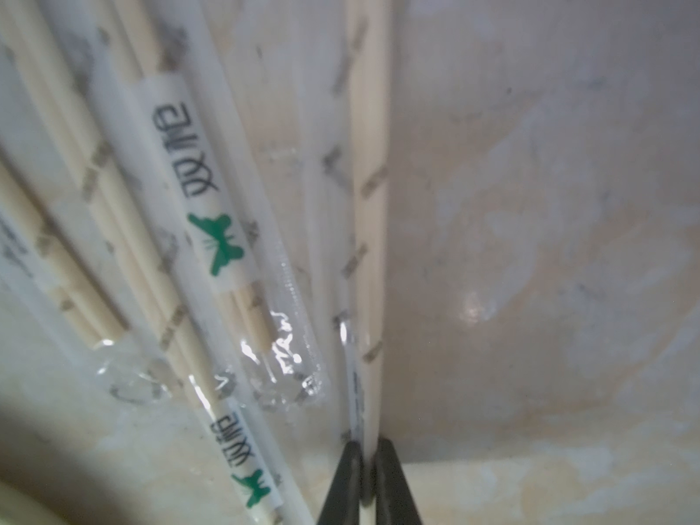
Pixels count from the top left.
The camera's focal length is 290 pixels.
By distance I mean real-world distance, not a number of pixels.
Input: From the spot at pixel (x=51, y=170), how far is the spot at pixel (x=555, y=155)?
Output: About 11 centimetres
Input: Need depth of the spot at pixel (x=51, y=170) from the camera.
Output: About 7 centimetres
Input: Please report the distance between the lens and the spot at pixel (x=217, y=178).
Output: About 7 centimetres
Input: nearer the camera? the spot at pixel (x=455, y=148) or the spot at pixel (x=127, y=410)
Output: The spot at pixel (x=455, y=148)
Input: What's the depth of the spot at pixel (x=555, y=155) in this frame?
Output: About 6 centimetres
